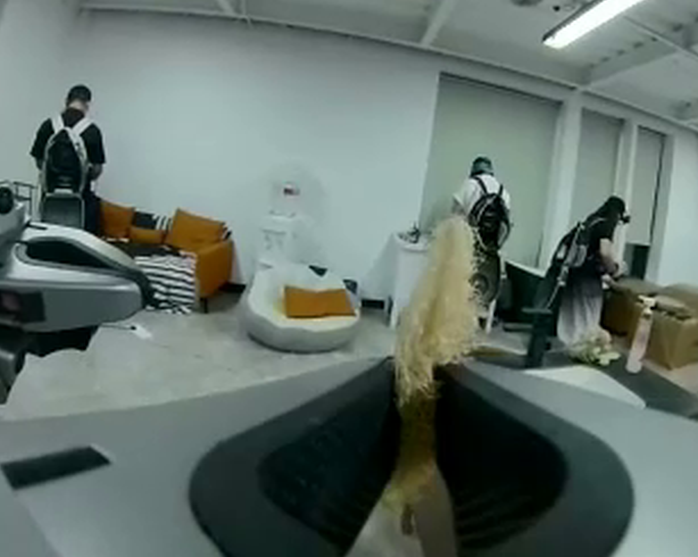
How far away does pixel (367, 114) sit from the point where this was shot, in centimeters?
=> 310.4cm
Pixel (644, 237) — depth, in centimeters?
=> 357.3cm
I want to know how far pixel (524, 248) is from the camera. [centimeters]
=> 363.0cm
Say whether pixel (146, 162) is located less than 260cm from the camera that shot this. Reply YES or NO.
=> NO
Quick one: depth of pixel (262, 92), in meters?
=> 3.065m
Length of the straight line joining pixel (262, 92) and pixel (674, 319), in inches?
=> 174.4in
